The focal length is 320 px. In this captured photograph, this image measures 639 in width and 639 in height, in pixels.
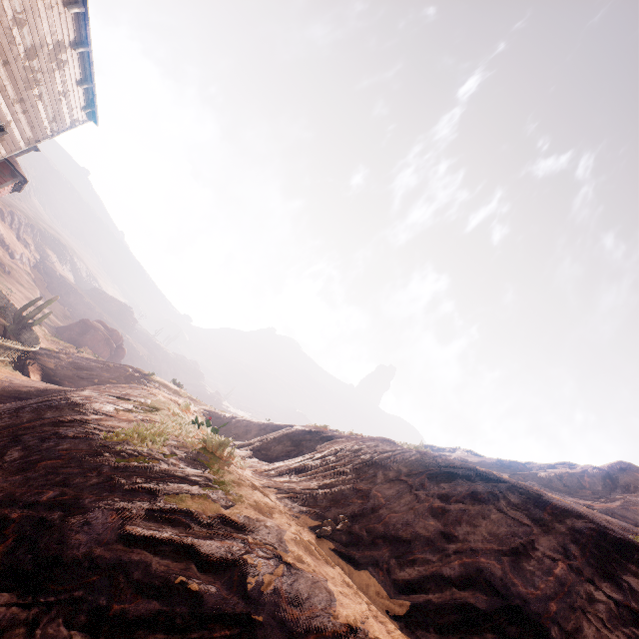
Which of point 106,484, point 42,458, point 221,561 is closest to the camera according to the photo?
point 221,561

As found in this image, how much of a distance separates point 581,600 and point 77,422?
659 centimetres

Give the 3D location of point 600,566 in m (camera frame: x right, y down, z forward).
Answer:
(3.67, 3.23, 4.18)

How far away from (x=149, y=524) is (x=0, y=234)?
73.8m

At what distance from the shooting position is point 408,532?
15.1 ft

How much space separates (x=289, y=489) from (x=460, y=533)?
271 centimetres

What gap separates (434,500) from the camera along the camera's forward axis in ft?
17.1

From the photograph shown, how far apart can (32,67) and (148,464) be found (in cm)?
1657

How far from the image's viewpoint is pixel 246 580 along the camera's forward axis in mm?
2346

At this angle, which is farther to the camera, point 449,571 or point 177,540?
point 449,571

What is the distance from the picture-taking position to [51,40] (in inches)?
457

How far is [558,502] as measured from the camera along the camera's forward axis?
18.0 ft

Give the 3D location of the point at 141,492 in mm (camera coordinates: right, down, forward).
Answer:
(-1661, 1615, 2979)

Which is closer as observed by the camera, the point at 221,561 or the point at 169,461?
the point at 221,561

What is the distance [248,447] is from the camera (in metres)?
11.6

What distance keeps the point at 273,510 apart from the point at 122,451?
1.86 m

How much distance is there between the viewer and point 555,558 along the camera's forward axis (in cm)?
427

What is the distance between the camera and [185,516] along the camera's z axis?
2.83 meters

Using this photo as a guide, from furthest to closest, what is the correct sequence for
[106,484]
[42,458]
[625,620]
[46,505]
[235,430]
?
[235,430] → [625,620] → [42,458] → [106,484] → [46,505]

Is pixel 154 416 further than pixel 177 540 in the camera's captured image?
Yes

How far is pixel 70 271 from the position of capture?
7275cm

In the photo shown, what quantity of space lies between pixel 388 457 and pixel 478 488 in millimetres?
1708

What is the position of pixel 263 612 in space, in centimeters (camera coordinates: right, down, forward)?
(-38, 196, 214)
